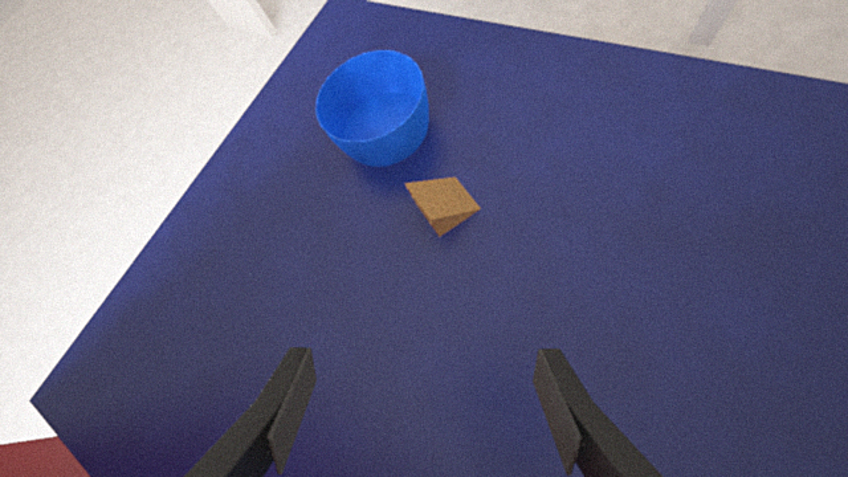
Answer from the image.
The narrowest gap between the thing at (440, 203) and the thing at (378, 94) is 2.2 inches.
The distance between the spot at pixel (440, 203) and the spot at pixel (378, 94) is 8.3 inches.
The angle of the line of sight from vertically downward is 24°.
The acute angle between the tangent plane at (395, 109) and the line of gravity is 90°.
